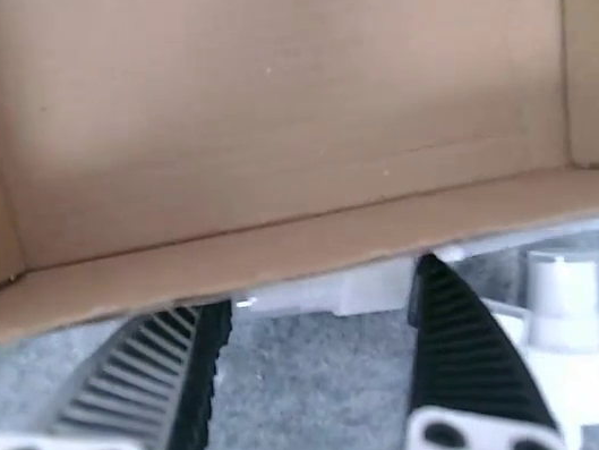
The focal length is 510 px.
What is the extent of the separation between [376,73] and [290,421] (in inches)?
3.83

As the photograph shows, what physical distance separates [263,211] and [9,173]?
0.069 metres

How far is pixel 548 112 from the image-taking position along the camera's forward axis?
0.154 m

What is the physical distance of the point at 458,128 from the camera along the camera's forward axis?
152 millimetres

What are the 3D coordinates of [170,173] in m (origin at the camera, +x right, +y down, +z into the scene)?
(-0.036, -0.014, 0.140)

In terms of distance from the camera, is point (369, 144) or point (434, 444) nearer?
point (434, 444)

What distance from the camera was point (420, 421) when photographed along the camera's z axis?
0.080m

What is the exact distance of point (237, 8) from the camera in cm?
13.7

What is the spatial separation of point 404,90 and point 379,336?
0.069 metres

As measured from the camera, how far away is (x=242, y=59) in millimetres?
139

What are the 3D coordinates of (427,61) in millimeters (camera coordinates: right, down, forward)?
(37, -47, 148)

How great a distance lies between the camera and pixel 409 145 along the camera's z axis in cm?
15.0

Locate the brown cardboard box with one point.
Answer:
[270, 88]

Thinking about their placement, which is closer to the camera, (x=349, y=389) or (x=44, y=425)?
(x=44, y=425)

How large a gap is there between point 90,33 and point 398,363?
0.383 ft

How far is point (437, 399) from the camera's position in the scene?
0.089 m

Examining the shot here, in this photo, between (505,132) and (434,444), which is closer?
(434,444)

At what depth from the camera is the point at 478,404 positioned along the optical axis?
0.087m
